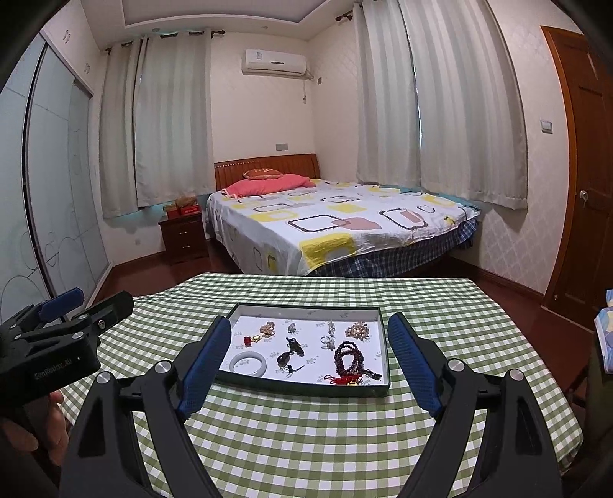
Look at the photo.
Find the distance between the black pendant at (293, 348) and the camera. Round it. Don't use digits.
forty-three centimetres
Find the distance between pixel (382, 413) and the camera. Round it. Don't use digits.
twenty-eight centimetres
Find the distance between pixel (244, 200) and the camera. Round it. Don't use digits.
one hundred ninety-two centimetres
